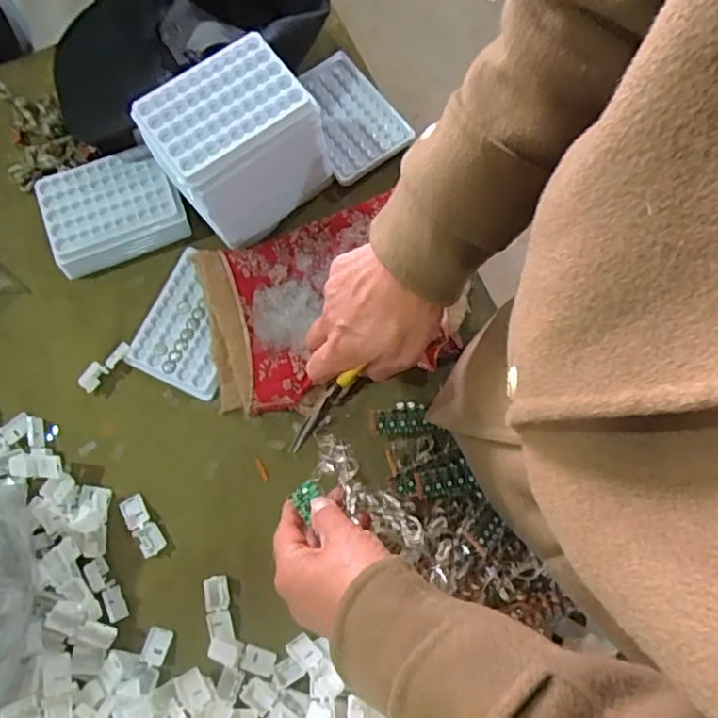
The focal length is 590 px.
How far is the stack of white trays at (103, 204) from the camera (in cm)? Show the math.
Edges: (46, 235), (179, 191)
Physical size ≈ 13.6 cm
Apparent size = √((179 - 46)² + (235 - 191)²) = 140 px
Distance = focal length · physical size / apparent size = 590 · 13.6 / 140 = 57.3 cm
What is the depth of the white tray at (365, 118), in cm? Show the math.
Edges: (315, 66), (381, 165)
Physical size ≈ 12.5 cm
Apparent size = √((381 - 315)² + (165 - 66)²) = 119 px
Distance = focal length · physical size / apparent size = 590 · 12.5 / 119 = 62.0 cm
